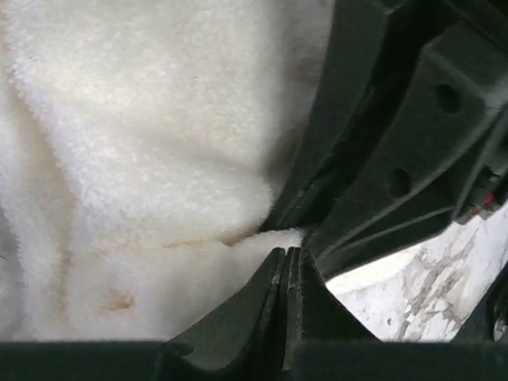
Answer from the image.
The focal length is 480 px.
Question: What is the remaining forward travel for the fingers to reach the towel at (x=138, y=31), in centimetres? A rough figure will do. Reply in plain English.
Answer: 4 centimetres more.

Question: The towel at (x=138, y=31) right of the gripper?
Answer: no

